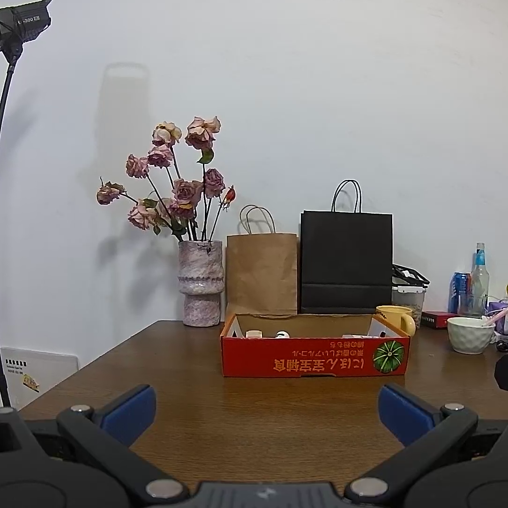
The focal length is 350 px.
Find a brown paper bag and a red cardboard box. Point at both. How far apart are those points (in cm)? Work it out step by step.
Brown paper bag: pixel (260, 261), depth ≈ 100.0 cm
Red cardboard box: pixel (317, 348), depth ≈ 58.0 cm
Gap in the image plane ≈ 21.8 cm
Depth gap = 100.0 - 58.0 = 42.0 cm
Total distance = sqrt(gap in the image plane^2 + depth gap^2) = sqrt(21.8^2 + 42.0^2) = 47.3 cm
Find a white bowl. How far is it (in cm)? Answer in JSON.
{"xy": [469, 333], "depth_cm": 68.0}
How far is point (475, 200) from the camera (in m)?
0.99
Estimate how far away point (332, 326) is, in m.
0.81
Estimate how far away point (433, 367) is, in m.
0.63
